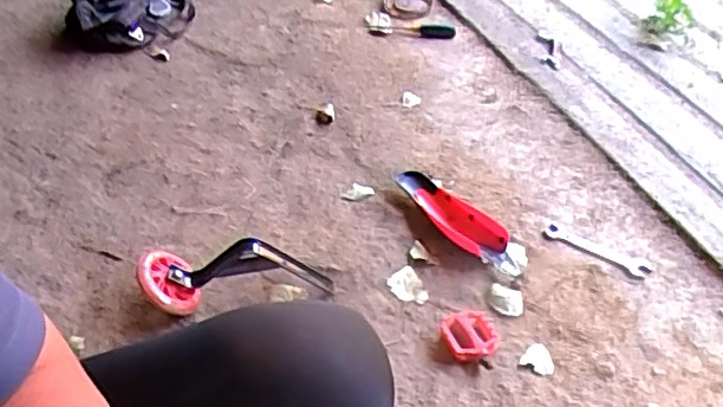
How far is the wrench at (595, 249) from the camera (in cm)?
113.9
